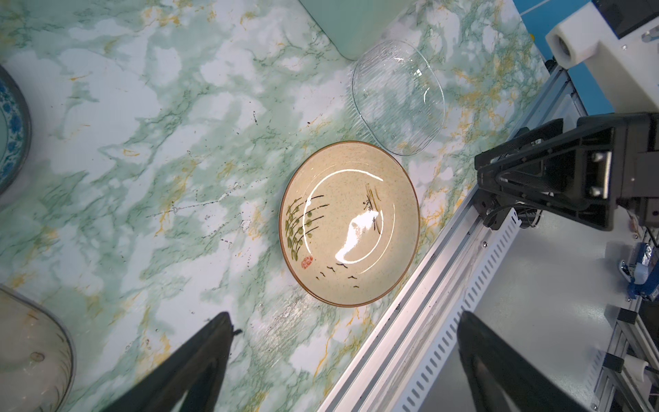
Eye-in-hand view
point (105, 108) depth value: 21.1 centimetres
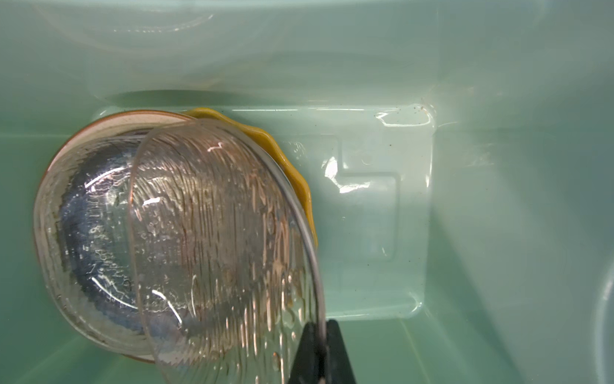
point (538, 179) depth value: 12.9 centimetres
